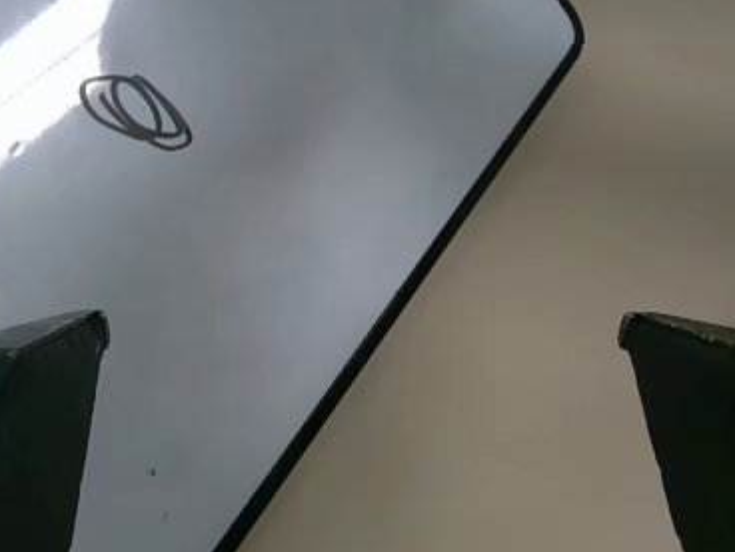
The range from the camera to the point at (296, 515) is 19.9 cm.
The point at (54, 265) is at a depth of 16.9 cm.
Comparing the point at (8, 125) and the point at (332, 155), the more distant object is the point at (332, 155).
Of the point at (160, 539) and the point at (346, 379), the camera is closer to the point at (160, 539).
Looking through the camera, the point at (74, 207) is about 17.4 cm away.
